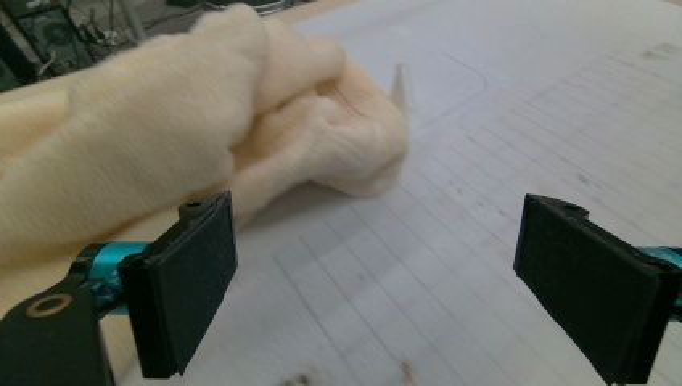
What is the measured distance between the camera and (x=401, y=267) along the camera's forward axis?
20.5 centimetres

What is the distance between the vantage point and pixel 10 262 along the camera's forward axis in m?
0.16

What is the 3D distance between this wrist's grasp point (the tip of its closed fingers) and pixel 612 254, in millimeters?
63

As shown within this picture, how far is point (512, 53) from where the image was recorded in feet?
1.21

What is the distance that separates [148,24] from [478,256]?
2.14 meters

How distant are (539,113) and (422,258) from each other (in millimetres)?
188

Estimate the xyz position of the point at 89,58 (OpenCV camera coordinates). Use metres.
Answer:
(-0.996, -0.532, 1.368)

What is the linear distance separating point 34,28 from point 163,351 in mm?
1658

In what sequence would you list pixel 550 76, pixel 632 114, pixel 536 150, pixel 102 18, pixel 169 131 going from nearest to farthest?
pixel 169 131, pixel 536 150, pixel 632 114, pixel 550 76, pixel 102 18

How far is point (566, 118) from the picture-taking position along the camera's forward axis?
296mm

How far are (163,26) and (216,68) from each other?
2025 mm

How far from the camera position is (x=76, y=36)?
130.2 centimetres

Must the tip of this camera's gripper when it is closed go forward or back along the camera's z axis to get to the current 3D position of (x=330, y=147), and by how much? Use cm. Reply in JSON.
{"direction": "forward", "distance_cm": 6.9}

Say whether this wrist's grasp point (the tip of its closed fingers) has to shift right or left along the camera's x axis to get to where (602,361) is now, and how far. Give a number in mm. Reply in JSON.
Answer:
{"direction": "right", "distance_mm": 44}

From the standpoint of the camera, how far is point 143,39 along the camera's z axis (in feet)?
5.30

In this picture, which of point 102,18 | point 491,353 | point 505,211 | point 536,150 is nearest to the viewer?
point 491,353

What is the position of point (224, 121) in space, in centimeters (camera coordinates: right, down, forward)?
(-5.3, -3.2, 15.8)

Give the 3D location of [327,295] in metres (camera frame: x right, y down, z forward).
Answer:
(-0.008, 0.057, 0.194)

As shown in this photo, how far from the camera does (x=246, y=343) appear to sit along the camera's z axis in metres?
0.18

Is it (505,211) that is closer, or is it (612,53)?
(505,211)

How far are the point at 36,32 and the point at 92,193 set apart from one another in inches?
60.97

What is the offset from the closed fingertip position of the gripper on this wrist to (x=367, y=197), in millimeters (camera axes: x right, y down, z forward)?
(8, -5, 126)

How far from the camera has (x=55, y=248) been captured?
162 millimetres

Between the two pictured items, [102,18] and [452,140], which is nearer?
[452,140]

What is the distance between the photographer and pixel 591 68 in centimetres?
34.9

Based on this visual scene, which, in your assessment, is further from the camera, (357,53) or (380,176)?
(357,53)

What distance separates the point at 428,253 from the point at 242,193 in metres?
0.11
